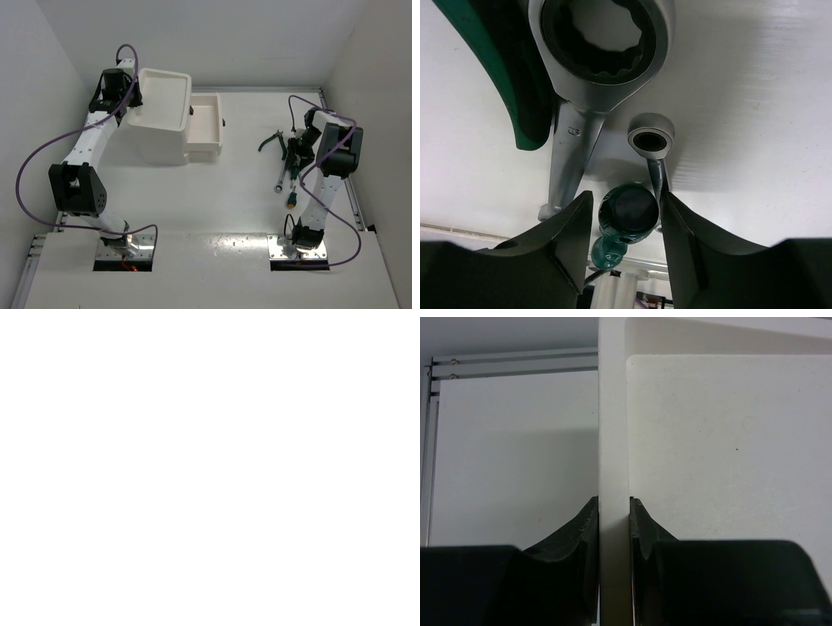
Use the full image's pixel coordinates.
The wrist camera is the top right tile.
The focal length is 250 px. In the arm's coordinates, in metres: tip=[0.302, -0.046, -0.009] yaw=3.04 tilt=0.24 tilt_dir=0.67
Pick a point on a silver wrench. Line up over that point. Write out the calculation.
Silver wrench: pixel (594, 58)
Spot straight below the gripper: (626, 194)
Error right in the image ≈ -0.007 m
Error up in the image ≈ 0.093 m
Image right, in the arm's axes = (cos(yaw), sin(yaw)) = (cos(3.04), sin(3.04)) = (-0.995, 0.101)
Image up, in the arm's axes = (-sin(yaw), cos(yaw)) = (-0.101, -0.995)
Move = error right × image right + error up × image up = -0.007 × (-0.995, 0.101) + 0.093 × (-0.101, -0.995) = (-0.002, -0.093) m
Goal = tip + move = (0.302, -0.046) + (-0.002, -0.093) = (0.300, -0.139) m
Distance to move = √((-0.002)² + (-0.093)²) = 0.093 m
Lined up before the move (within 0.02 m)? 0.093 ≥ 0.02, so no
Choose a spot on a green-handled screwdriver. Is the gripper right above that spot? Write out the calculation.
Green-handled screwdriver: pixel (629, 216)
Spot straight below the gripper: (626, 194)
Error right in the image ≈ 0.006 m
Error up in the image ≈ 0.014 m (as if seen from straight overhead; perspective puts the point's pixel below the landing spot)
Image right, in the arm's axes = (cos(yaw), sin(yaw)) = (cos(3.04), sin(3.04)) = (-0.995, 0.101)
Image up, in the arm's axes = (-sin(yaw), cos(yaw)) = (-0.101, -0.995)
Move = error right × image right + error up × image up = 0.006 × (-0.995, 0.101) + 0.014 × (-0.101, -0.995) = (-0.007, -0.013) m
Goal = tip + move = (0.302, -0.046) + (-0.007, -0.013) = (0.295, -0.059) m
Distance to move = √((-0.007)² + (-0.013)²) = 0.015 m
Lined up (within 0.02 m)? 0.015 < 0.02, so yes
